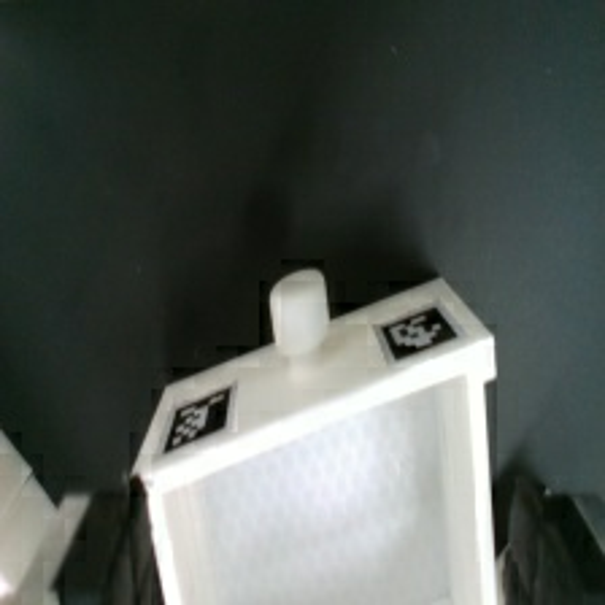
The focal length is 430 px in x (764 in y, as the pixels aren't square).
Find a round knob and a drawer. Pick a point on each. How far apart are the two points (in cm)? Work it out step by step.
Round knob: at (298, 309), depth: about 13.5 cm
Drawer: at (352, 384), depth: about 13.2 cm
Gap in the image plane: about 2.1 cm
Depth gap = 13.5 - 13.2 = 0.3 cm
Total distance = sqrt(gap in the image plane^2 + depth gap^2) = sqrt(2.1^2 + 0.3^2) = 2.1 cm
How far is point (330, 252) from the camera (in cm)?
16.1
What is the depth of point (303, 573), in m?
0.179
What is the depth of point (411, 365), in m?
0.130
